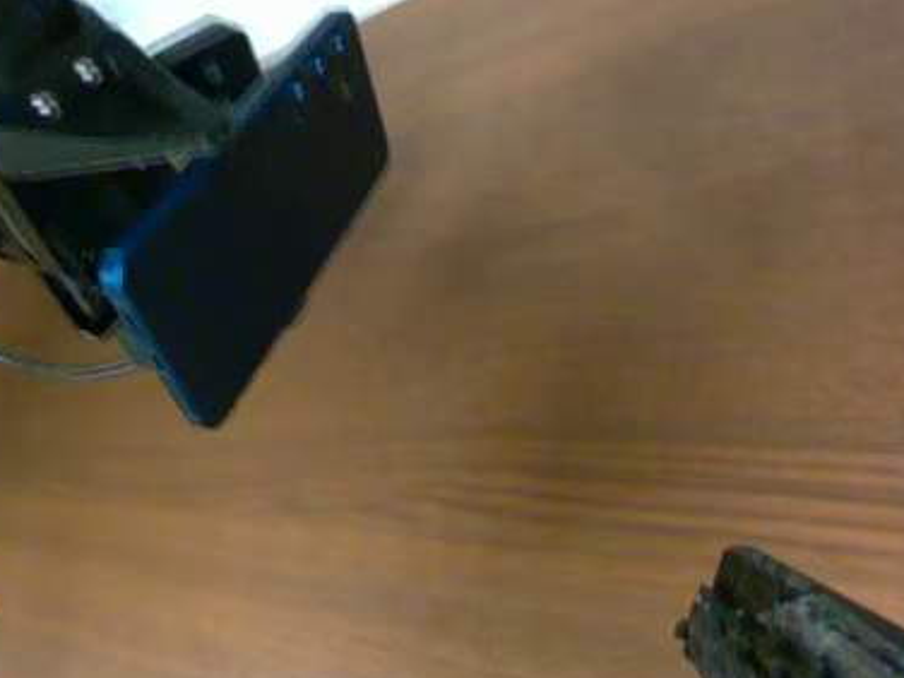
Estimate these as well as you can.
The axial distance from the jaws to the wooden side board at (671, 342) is 24.2 centimeters.
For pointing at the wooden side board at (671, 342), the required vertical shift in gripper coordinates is down.
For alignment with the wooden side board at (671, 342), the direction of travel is right.
